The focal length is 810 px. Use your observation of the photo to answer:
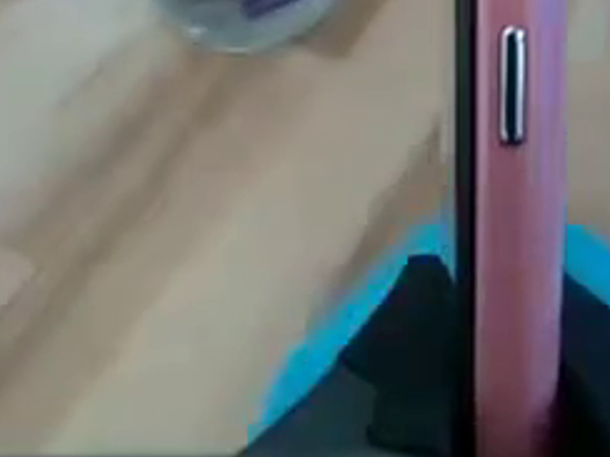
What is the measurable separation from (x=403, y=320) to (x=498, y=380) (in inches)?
0.74

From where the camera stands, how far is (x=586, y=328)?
80 mm

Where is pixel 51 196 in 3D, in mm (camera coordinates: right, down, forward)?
(-86, -12, 292)

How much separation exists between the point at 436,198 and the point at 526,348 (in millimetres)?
204

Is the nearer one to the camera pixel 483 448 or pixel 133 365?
pixel 483 448

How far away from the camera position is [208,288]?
261 mm

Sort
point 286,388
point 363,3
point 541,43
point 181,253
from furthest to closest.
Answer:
point 363,3 > point 181,253 > point 286,388 > point 541,43

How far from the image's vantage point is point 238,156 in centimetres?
29.1

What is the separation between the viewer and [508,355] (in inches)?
2.61

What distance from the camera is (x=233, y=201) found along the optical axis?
279 mm

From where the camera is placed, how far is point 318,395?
7.0 cm

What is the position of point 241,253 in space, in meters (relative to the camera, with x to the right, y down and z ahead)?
(-0.019, 0.008, 0.267)

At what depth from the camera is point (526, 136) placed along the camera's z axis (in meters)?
0.06

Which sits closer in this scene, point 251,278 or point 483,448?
point 483,448

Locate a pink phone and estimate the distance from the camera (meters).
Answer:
[508,81], 0.062 meters

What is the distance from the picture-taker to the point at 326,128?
0.29 metres
